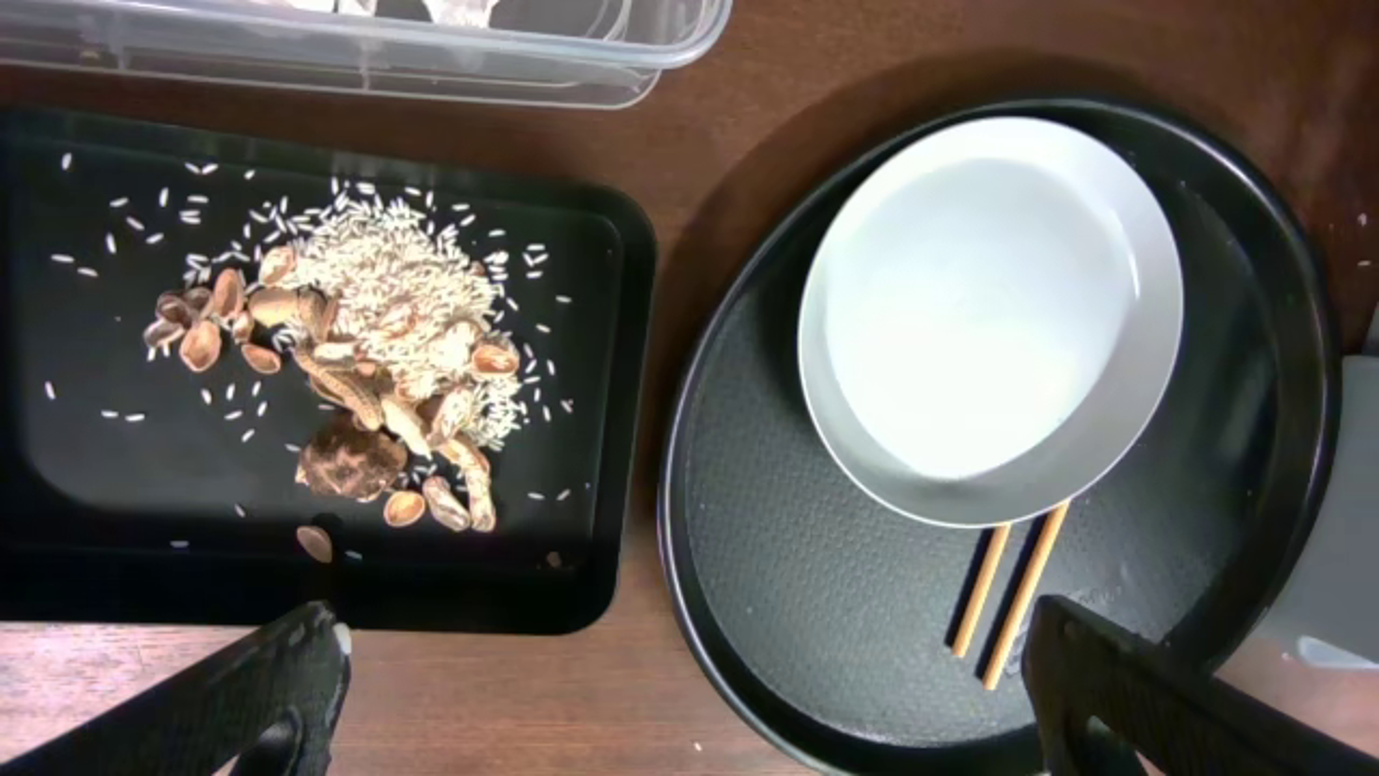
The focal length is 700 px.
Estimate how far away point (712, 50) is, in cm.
29.9
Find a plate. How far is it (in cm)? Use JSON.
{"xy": [992, 313], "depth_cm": 34.0}
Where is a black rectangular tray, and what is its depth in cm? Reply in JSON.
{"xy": [89, 518], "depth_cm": 29.4}
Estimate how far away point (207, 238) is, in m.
0.28
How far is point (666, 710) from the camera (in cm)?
36.5
